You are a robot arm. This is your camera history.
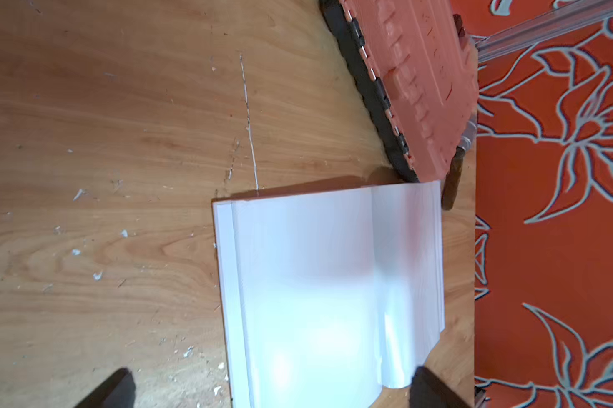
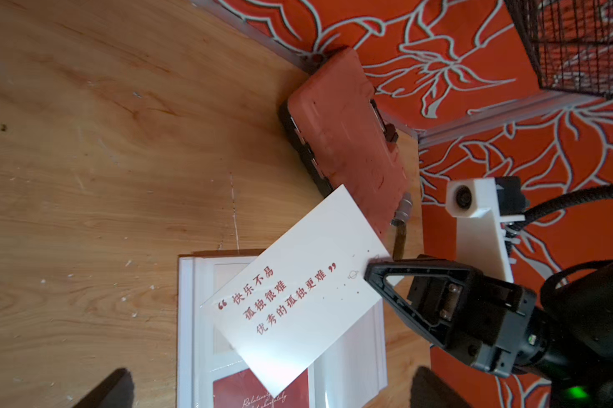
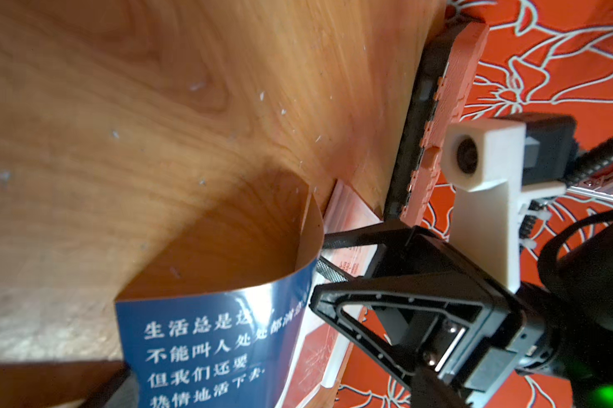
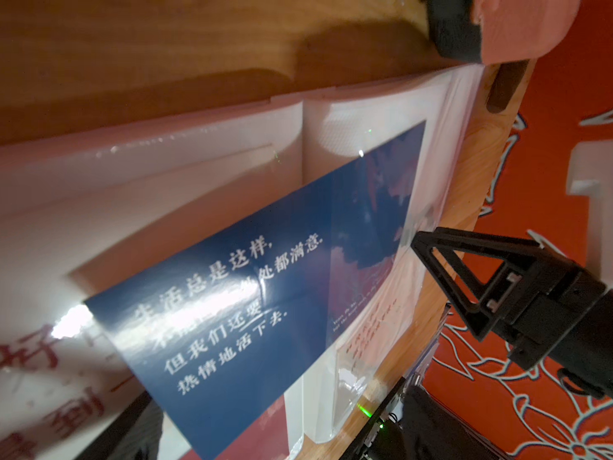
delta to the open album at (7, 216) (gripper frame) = left 6 cm, up 7 cm, back 1 cm
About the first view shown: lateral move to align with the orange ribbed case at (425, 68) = right 17 cm
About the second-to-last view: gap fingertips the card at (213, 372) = 2 cm
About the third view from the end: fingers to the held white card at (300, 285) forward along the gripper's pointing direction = 12 cm
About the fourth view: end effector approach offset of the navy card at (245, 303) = 2 cm
